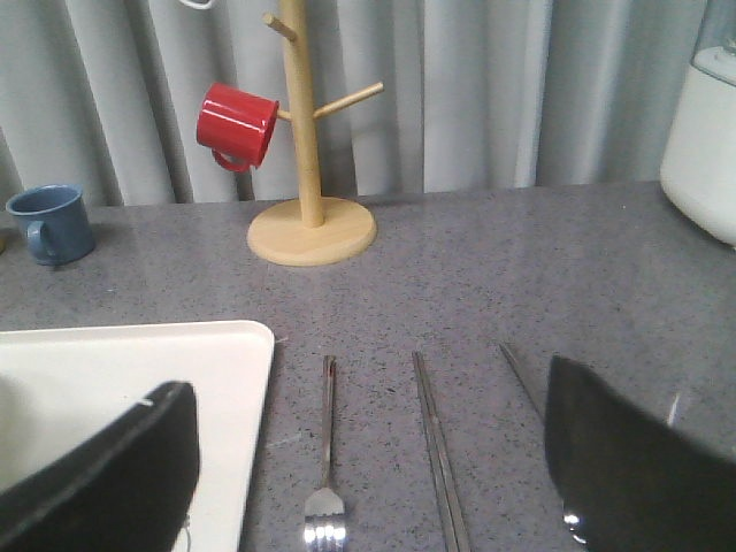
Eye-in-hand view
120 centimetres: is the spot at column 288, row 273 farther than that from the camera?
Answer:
no
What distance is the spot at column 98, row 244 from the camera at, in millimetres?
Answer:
663
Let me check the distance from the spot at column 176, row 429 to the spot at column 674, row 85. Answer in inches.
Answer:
29.5
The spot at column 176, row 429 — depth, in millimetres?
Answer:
103
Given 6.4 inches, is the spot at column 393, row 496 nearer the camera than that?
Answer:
no
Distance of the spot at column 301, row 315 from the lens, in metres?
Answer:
0.529
